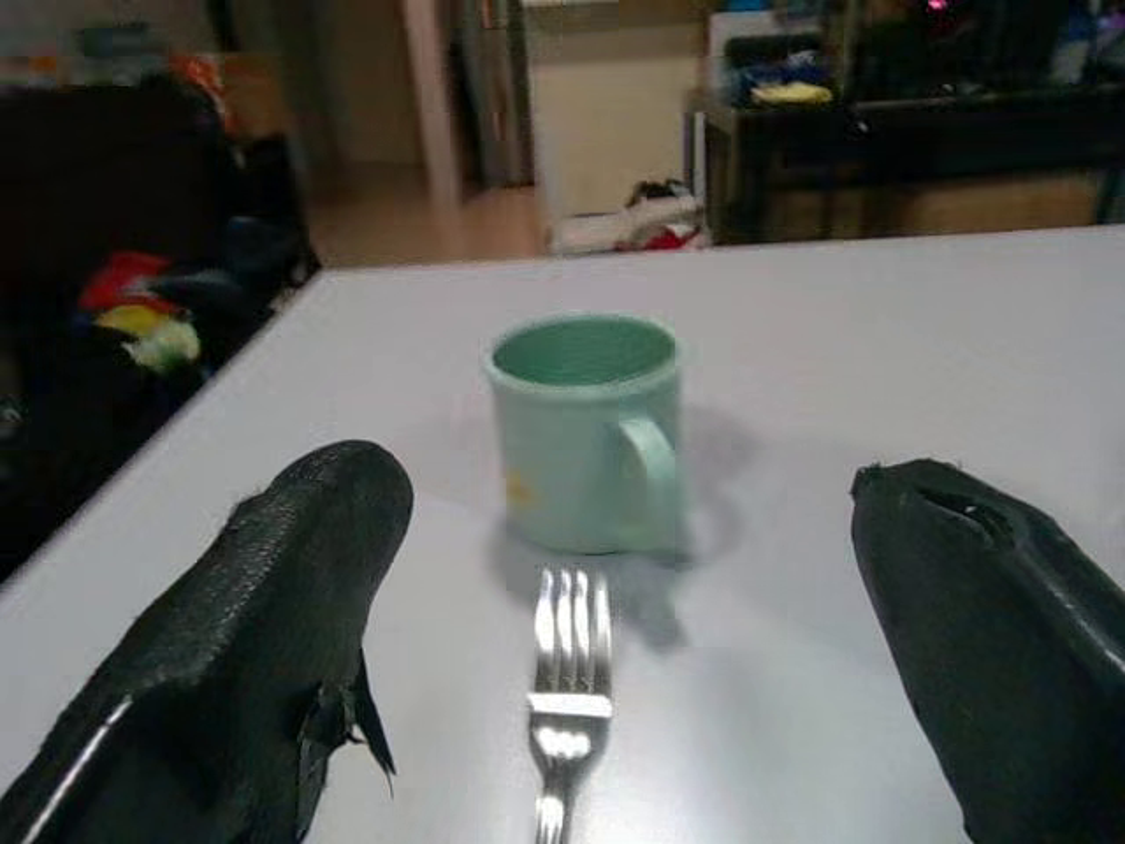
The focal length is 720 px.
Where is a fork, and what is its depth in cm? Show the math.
Location: (568, 676)
Opposite edges: (528, 705), (612, 705)
Apparent span = 612 - 528 = 84 px
True span: about 2.6 cm
Depth = focal length * true span / apparent span = 720 * 2.6 / 84 = 22.3 cm
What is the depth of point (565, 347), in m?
0.315
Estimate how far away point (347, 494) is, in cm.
8.1
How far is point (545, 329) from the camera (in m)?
0.313
